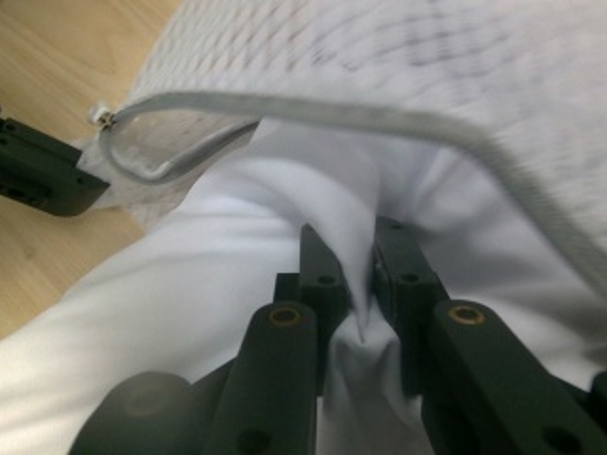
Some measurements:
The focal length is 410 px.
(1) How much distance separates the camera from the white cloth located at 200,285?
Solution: approximately 11.8 cm
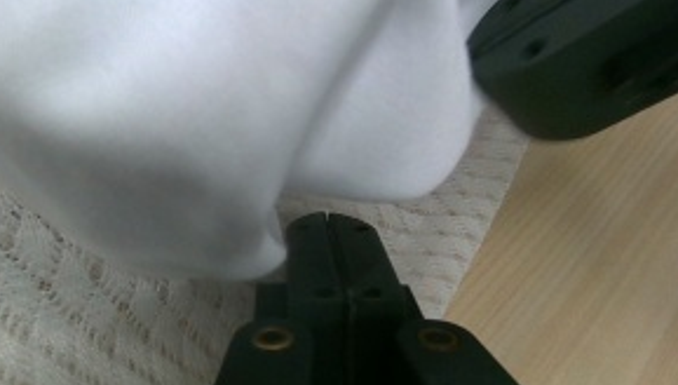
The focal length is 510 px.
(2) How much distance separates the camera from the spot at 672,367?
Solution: approximately 15.0 cm
